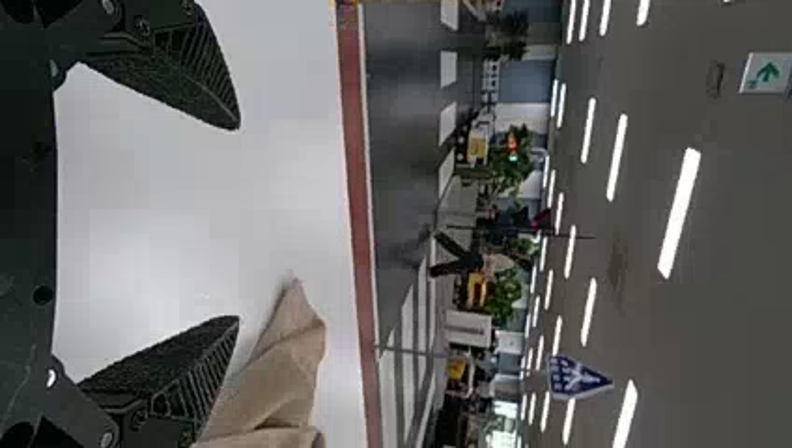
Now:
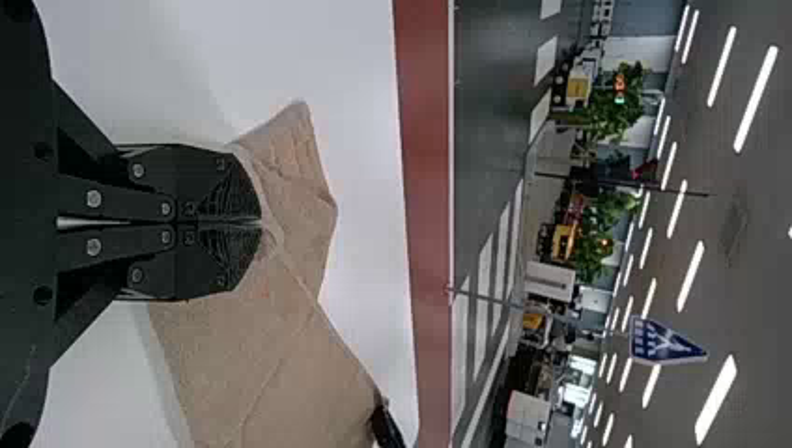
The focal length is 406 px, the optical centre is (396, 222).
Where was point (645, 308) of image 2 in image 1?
[555, 346]
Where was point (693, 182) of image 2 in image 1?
[580, 227]
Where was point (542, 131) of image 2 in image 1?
[450, 186]
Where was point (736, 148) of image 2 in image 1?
[609, 197]
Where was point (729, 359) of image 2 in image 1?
[629, 384]
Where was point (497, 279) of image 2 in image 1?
[420, 331]
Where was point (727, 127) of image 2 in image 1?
[599, 180]
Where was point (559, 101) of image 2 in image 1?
[462, 159]
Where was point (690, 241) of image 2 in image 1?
[584, 280]
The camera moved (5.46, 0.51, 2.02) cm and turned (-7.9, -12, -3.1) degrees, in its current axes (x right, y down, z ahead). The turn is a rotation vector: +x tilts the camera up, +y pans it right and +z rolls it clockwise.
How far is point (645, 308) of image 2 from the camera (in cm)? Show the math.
In image 1: (555, 346)
Lens distortion: small
Corrected for the turn = (555, 346) rotated by (7.9, 12, 3.1) degrees = (649, 308)
Parallax in x = 649 - 645 = 4 px, too small to triangulate
Depth ≈ 887.3 cm
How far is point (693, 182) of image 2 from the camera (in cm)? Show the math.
In image 1: (580, 227)
Lens distortion: small
Corrected for the turn = (580, 227) rotated by (7.9, 12, 3.1) degrees = (698, 181)
Parallax in x = 698 - 693 = 5 px, too small to triangulate
Depth ≈ 702.1 cm
